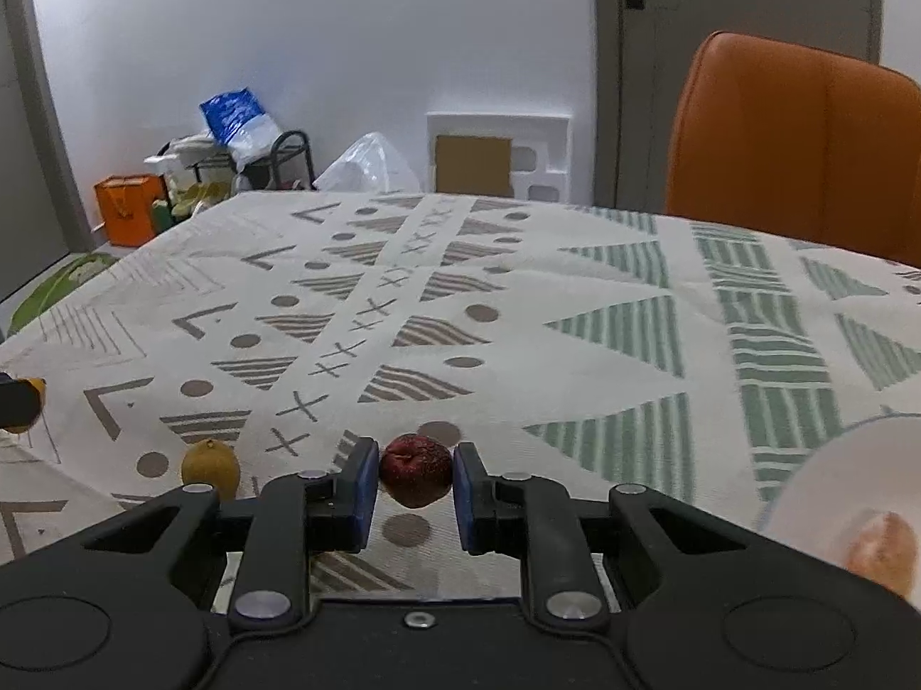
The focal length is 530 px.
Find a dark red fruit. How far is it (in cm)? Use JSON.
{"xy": [416, 473], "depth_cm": 12.7}
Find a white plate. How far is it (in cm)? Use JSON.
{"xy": [860, 453], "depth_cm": 14.1}
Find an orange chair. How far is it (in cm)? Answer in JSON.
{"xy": [817, 155], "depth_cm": 50.0}
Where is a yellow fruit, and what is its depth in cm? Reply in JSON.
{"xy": [211, 466], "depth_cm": 19.3}
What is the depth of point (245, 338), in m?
0.30
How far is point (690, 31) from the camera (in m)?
1.18
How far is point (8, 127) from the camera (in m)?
1.88
